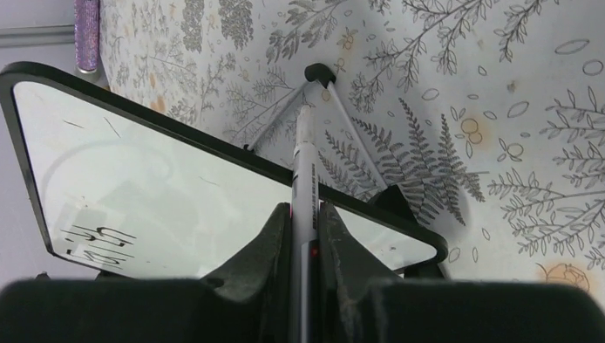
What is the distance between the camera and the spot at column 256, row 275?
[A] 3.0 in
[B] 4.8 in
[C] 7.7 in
[A]
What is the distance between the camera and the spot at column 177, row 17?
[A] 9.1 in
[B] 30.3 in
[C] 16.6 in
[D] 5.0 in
[C]
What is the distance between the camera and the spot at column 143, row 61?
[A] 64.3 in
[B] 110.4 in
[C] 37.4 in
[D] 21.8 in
[D]
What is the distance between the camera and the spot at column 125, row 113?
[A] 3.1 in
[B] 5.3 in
[B]
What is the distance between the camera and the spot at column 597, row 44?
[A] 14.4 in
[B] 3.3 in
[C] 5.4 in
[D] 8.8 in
[C]
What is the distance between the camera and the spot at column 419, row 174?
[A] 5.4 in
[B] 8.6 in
[B]
